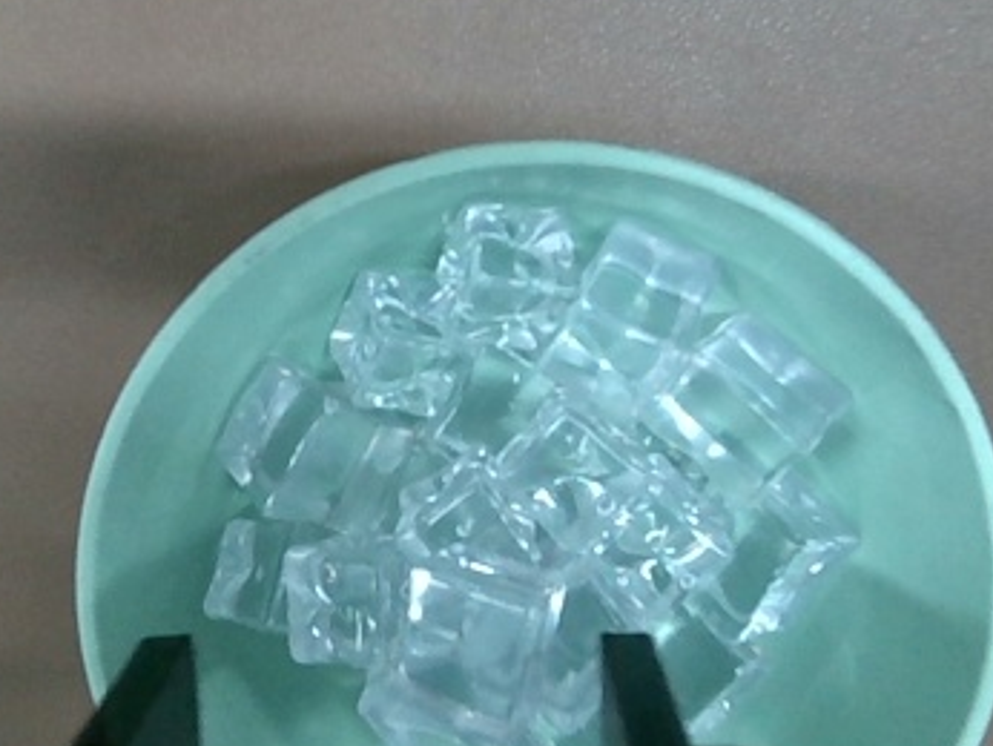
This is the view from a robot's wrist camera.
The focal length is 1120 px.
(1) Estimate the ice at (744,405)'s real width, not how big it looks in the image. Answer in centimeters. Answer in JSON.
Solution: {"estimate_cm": 2.5}
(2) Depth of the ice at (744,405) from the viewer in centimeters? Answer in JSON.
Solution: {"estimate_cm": 18.0}
